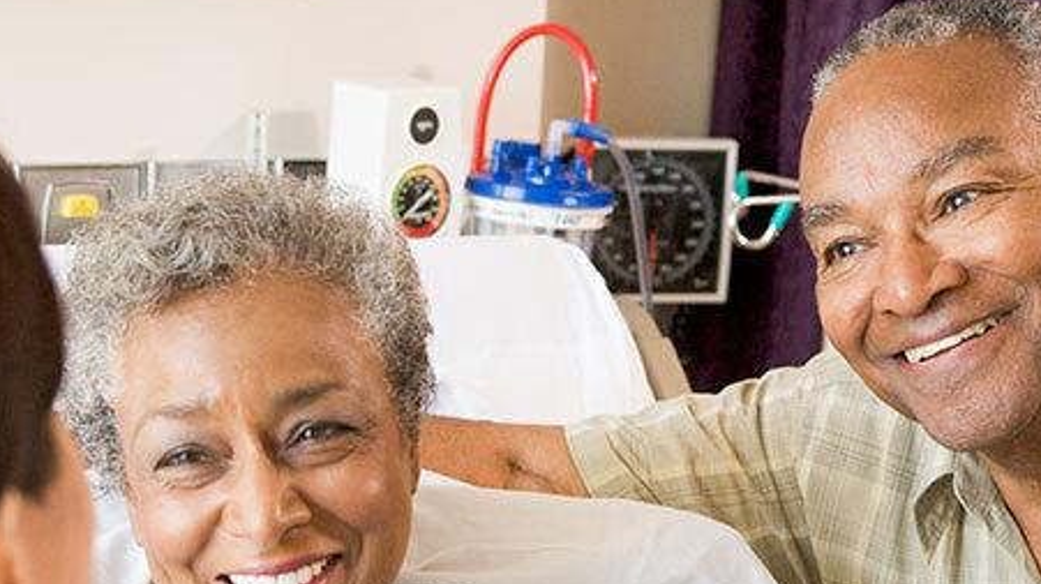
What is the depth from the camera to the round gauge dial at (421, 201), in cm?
253.7
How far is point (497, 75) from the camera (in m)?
2.62
